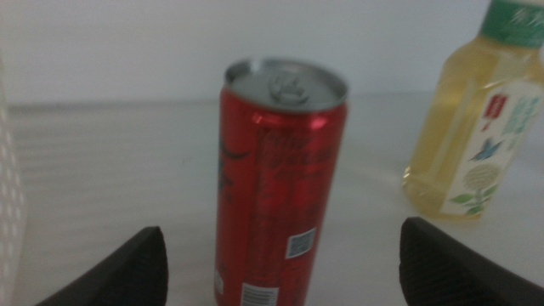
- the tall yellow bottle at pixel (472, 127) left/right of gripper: right
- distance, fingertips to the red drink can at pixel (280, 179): 2.0 inches
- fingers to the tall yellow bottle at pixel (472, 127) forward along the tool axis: 6.5 inches
